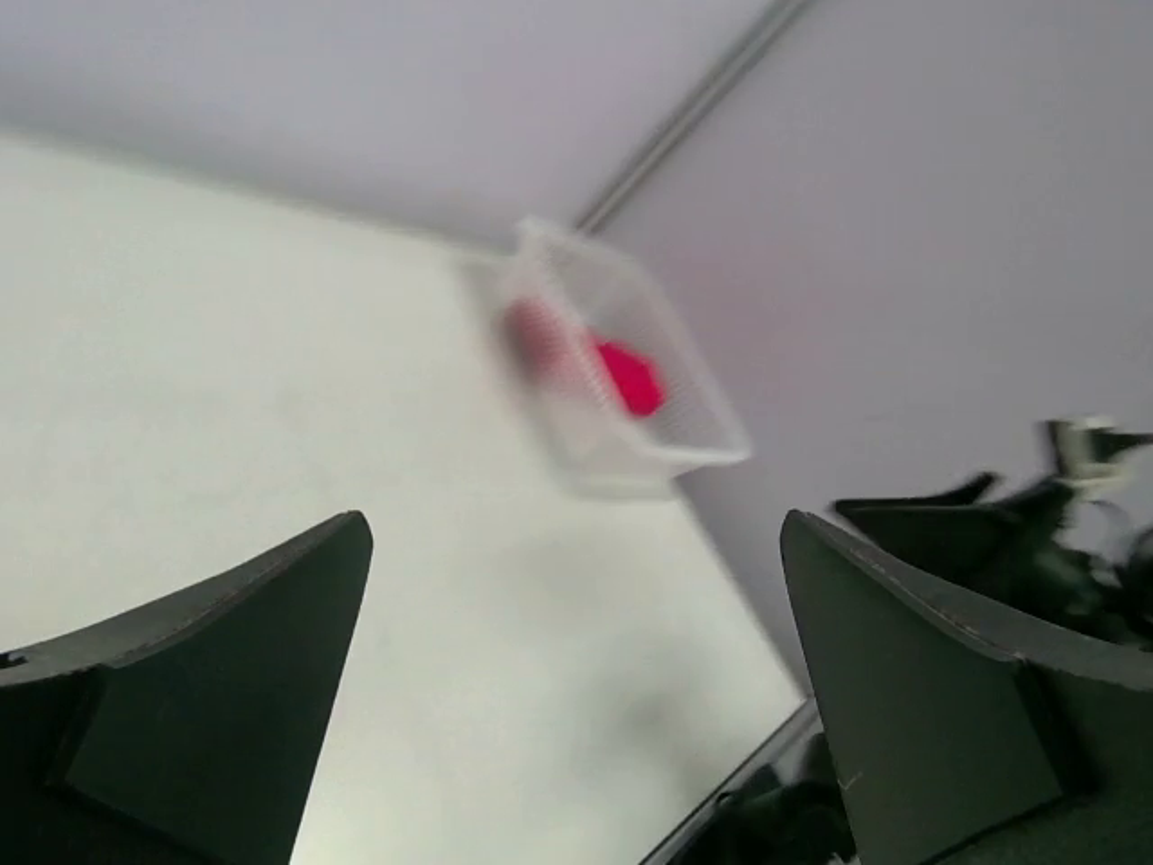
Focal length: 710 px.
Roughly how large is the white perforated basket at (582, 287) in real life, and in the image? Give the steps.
Actual size ≈ 35.8 cm
Edges: (523, 224), (671, 478)
Size in the image = sqrt((671 - 523)^2 + (478 - 224)^2) = 294 px
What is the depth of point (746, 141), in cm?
93.5
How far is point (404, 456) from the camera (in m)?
0.65
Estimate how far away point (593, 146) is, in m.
0.95
